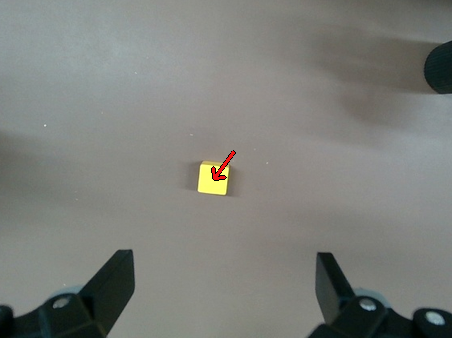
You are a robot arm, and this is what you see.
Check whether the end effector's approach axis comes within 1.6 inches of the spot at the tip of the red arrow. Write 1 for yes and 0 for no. 0
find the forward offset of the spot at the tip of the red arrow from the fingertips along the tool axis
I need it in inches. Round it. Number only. 14
